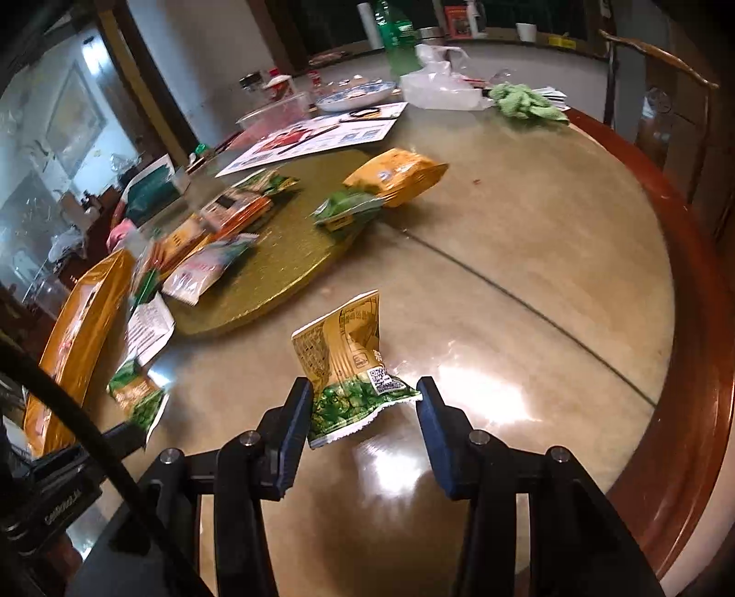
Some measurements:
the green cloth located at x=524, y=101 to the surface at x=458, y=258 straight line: 309 mm.
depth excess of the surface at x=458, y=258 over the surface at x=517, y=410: 68 mm.
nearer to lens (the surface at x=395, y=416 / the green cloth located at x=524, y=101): The surface at x=395, y=416.
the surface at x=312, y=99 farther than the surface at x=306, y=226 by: 236 mm.
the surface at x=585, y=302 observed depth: 145 mm.
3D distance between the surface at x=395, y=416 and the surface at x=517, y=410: 67 mm.
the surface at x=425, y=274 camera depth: 195 mm.
